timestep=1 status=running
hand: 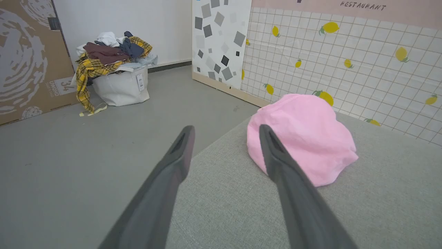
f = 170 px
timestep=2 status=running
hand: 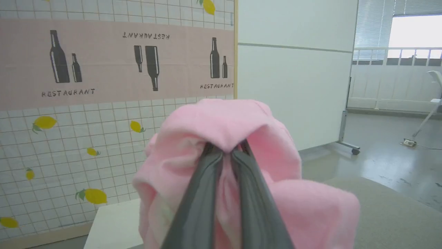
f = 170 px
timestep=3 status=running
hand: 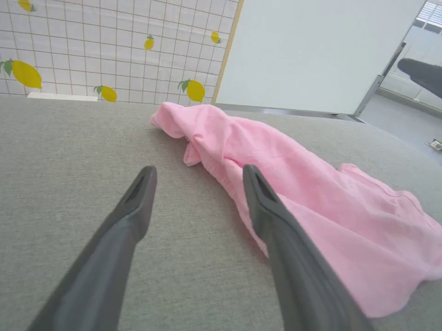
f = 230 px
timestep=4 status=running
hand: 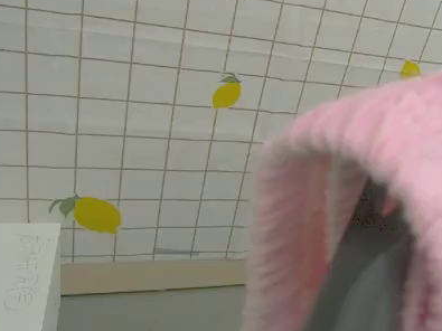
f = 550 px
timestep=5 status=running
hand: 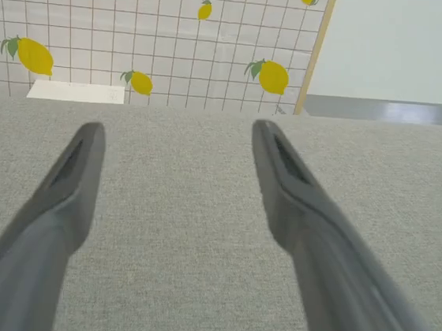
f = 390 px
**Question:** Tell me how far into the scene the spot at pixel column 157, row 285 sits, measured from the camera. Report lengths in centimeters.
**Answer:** Its depth is about 25.1 cm.

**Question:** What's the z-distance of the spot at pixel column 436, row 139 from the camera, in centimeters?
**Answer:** 50.8 cm, roughly.

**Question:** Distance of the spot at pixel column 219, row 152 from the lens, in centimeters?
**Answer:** It's roughly 38.5 cm from the lens.

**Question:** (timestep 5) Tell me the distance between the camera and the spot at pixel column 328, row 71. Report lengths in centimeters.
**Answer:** It's roughly 122.1 cm from the lens.

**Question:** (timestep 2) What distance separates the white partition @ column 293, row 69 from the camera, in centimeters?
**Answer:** It's roughly 117.9 cm from the lens.

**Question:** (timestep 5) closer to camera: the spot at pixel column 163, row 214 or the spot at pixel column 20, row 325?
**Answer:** the spot at pixel column 20, row 325

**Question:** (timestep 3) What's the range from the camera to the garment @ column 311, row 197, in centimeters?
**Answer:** 23.6 cm from the camera.

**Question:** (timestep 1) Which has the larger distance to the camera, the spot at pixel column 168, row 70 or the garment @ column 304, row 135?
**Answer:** The spot at pixel column 168, row 70 lies farther out.

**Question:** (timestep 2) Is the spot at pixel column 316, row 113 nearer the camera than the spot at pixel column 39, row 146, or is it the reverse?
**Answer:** It's the spot at pixel column 39, row 146.

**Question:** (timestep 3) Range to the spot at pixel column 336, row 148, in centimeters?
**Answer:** Maybe 42.3 cm.

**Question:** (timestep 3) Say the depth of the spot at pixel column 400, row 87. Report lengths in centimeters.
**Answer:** That's 299.4 cm.

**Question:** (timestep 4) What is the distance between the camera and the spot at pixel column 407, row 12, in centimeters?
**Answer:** About 64.7 cm from the camera.

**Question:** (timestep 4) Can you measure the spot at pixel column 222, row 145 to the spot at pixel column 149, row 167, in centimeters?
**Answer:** Around 9.1 cm, point to point.

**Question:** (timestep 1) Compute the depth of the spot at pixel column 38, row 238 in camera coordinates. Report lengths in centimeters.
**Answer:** It's 49.5 cm away.

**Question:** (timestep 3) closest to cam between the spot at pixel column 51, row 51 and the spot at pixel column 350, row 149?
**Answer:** Pretty sure it's the spot at pixel column 350, row 149.

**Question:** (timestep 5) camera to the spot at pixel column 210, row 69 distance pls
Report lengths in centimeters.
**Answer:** Close to 94.9 cm.

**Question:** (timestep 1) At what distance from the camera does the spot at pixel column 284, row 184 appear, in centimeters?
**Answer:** The camera is 7.9 cm from the spot at pixel column 284, row 184.

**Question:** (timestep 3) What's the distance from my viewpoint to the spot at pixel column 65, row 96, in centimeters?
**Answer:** 71.8 cm or so.

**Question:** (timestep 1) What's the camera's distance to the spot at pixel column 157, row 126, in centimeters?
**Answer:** The depth is 103.0 cm.

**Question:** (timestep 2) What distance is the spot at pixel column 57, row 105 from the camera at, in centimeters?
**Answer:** I'd estimate 60.9 cm.

